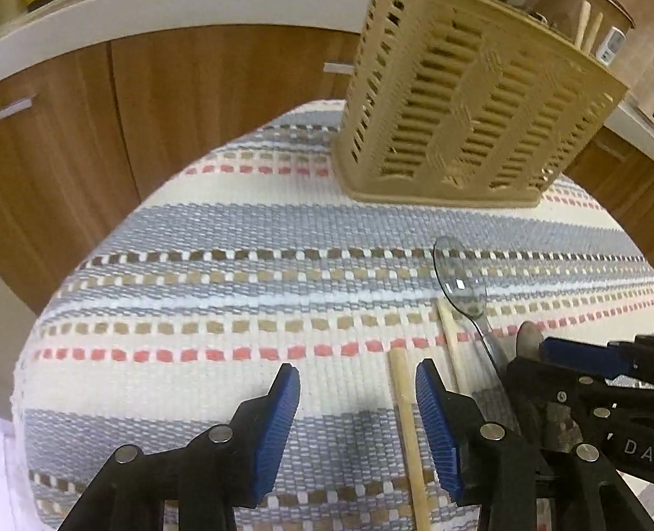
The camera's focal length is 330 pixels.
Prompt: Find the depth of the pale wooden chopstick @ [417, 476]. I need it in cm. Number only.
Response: 12.4

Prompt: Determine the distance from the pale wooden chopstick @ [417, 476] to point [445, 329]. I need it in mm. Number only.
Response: 79

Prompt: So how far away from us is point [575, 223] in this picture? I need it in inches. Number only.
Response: 9.9

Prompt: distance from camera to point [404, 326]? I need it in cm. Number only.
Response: 16.8

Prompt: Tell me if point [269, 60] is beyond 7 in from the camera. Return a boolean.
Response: true

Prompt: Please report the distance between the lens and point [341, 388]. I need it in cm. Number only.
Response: 14.6

